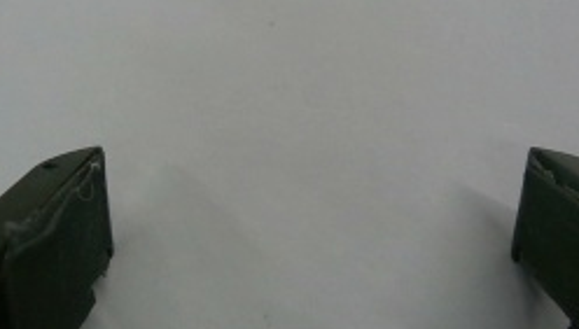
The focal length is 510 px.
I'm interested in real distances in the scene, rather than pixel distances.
**Question:** How far does the spot at pixel (22, 201) sit from the spot at pixel (185, 92)?
**Answer:** 6.0 cm.

**Question:** Roughly how far is the spot at pixel (423, 267) from the spot at pixel (463, 306) in the actual scene?
**Answer:** 1.0 cm.

**Question:** please estimate depth for the spot at pixel (75, 73)
**Answer:** 12.3 cm.

**Question:** Of the spot at pixel (169, 327) and the spot at pixel (185, 92), which has the smaller depth?
**Answer:** The spot at pixel (169, 327).

